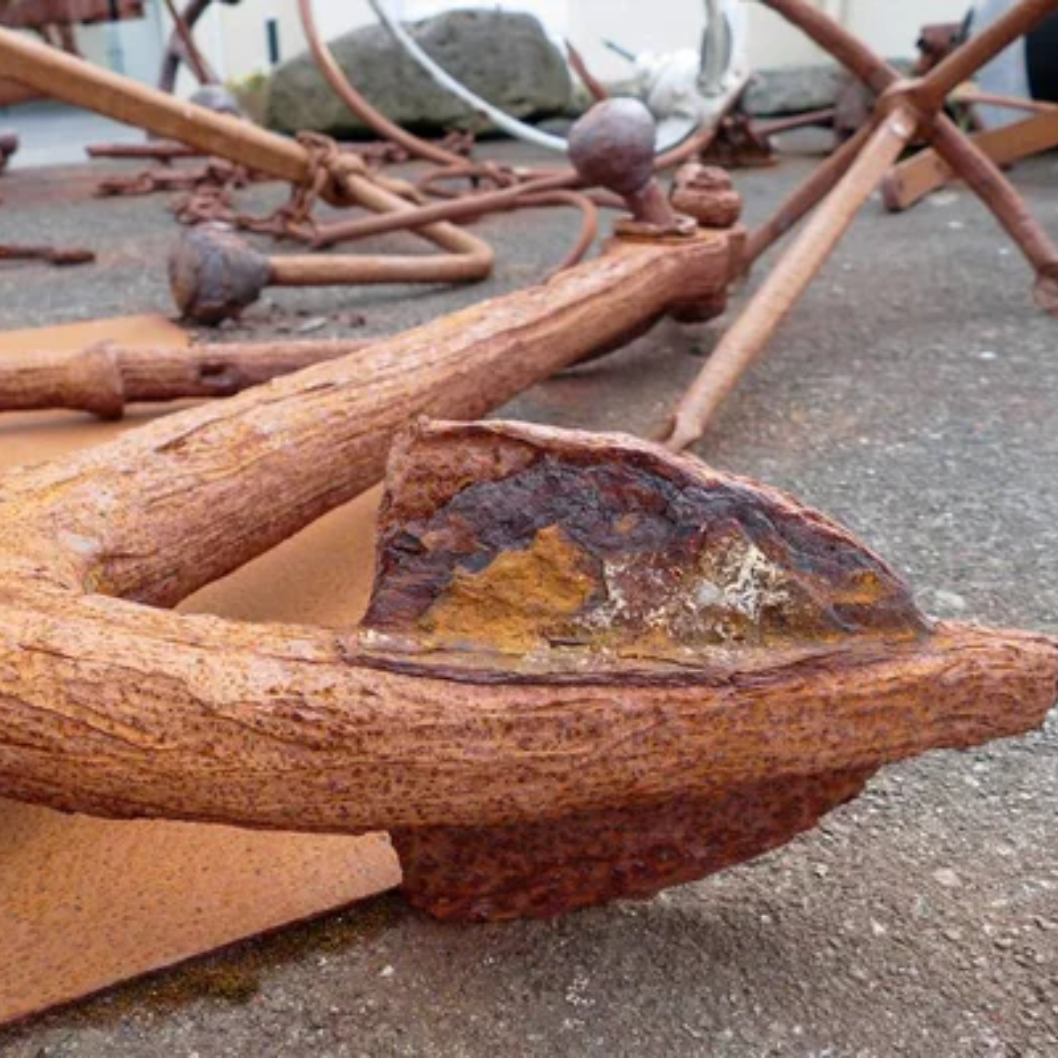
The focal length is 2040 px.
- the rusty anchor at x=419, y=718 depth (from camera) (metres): 1.8
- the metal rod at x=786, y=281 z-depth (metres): 3.2
